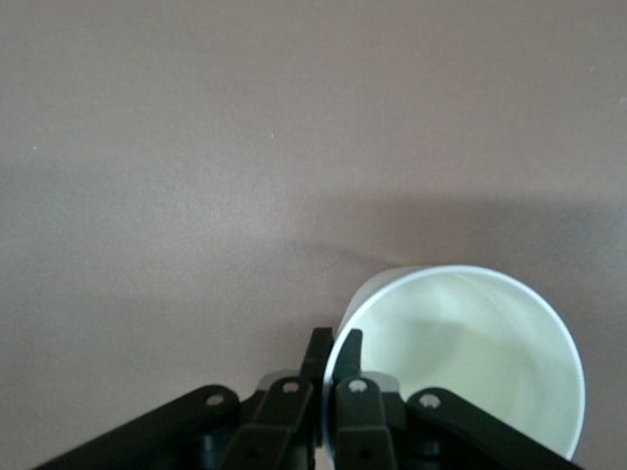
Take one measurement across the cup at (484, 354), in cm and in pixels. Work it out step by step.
Real size ≈ 7.8 cm
Edges: (341, 323), (582, 375)
Size in pixels = sqrt((582 - 341)^2 + (375 - 323)^2) = 247 px
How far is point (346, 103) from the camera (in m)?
0.220
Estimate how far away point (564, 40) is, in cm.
21.9
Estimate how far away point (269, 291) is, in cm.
21.7
